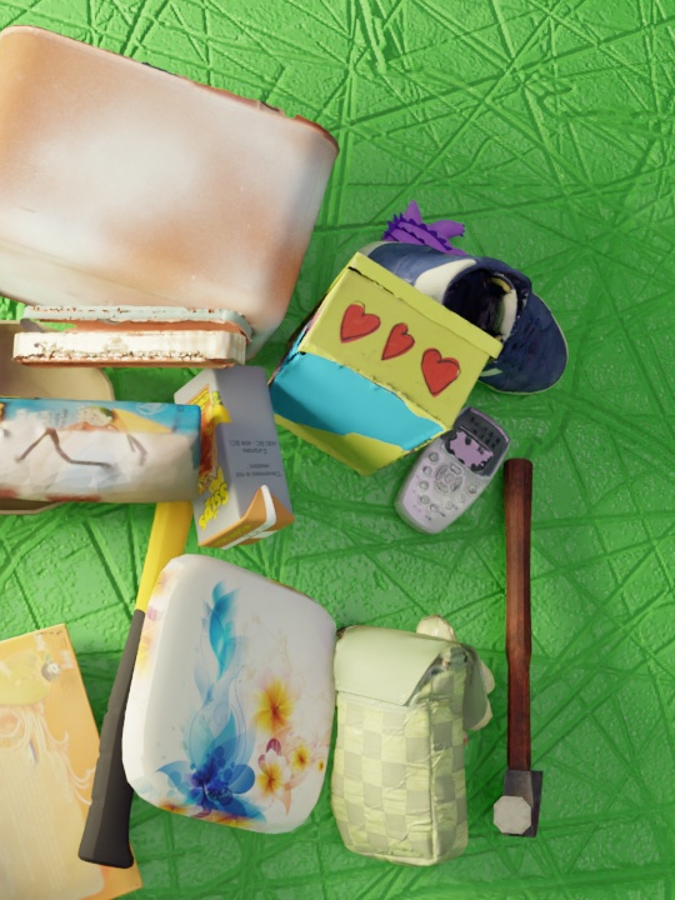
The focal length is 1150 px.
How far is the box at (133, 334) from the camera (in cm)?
82.2
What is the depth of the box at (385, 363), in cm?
85.4
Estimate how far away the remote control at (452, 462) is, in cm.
95.2
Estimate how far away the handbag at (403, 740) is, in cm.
87.8
